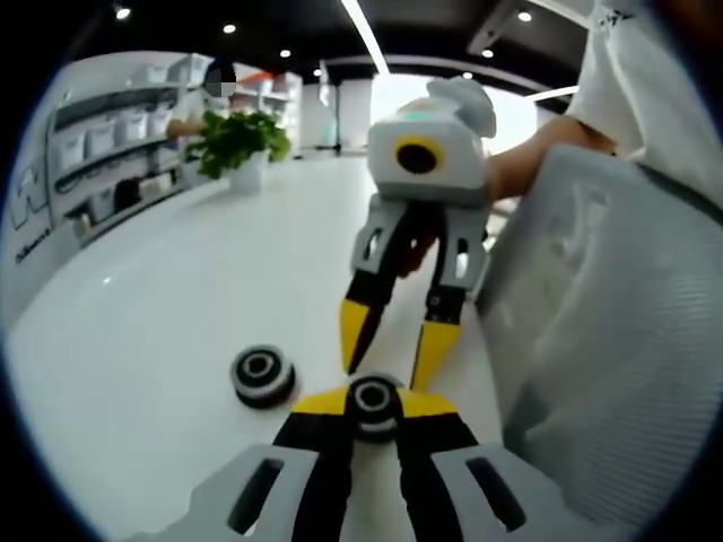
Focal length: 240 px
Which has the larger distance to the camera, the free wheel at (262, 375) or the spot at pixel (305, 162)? spot at pixel (305, 162)
